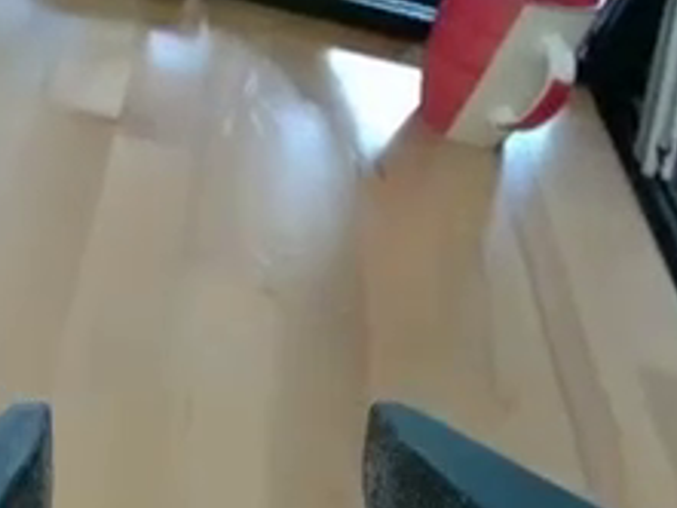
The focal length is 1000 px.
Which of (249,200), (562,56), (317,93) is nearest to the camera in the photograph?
(249,200)

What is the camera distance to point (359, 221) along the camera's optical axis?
564 millimetres

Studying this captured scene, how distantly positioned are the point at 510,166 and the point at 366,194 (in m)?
0.122

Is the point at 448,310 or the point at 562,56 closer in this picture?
the point at 448,310

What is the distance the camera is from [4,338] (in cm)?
40.9

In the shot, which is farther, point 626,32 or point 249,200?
point 626,32

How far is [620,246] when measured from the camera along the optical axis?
63.6 centimetres

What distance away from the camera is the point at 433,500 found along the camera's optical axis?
9.0cm

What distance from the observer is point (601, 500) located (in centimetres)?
46.6

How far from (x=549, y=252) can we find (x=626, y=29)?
9.22 inches

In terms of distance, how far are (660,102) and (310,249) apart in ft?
1.030

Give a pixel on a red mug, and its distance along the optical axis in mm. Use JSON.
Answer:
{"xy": [506, 32], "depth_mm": 602}

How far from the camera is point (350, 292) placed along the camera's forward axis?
51.6 cm

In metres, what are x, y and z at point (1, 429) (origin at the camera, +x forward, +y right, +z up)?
(0.093, -0.033, -0.017)

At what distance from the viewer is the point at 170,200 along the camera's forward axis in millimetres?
520

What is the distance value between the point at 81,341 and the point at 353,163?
0.784 ft

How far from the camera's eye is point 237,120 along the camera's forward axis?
1.981ft

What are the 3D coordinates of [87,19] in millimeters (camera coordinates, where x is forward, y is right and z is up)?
(638, -166, 155)
